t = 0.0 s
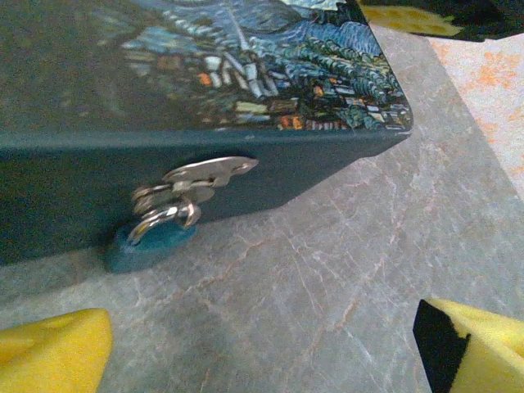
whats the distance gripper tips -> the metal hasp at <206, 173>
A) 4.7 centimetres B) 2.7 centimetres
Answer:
A)
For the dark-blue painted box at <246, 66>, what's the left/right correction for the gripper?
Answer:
left 0.4 centimetres
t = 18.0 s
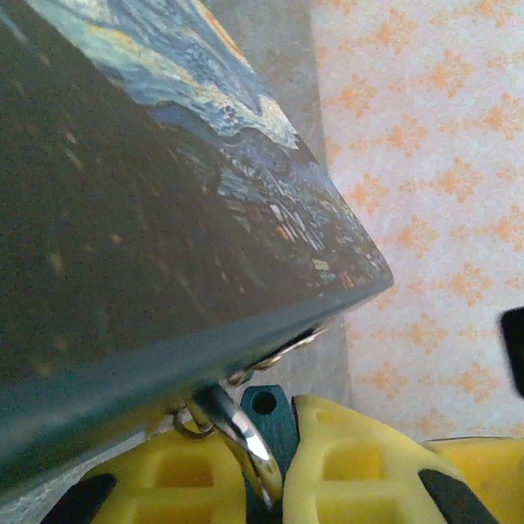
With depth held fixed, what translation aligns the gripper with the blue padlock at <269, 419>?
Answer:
right 0.0 centimetres / up 1.2 centimetres
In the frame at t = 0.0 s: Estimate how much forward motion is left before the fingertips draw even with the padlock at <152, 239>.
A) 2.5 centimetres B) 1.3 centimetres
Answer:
B)
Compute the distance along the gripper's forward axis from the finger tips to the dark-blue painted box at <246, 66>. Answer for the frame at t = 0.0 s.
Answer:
1.1 centimetres
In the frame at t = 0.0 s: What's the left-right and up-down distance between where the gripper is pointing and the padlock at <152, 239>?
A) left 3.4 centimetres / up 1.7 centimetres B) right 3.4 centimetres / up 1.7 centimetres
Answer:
A)
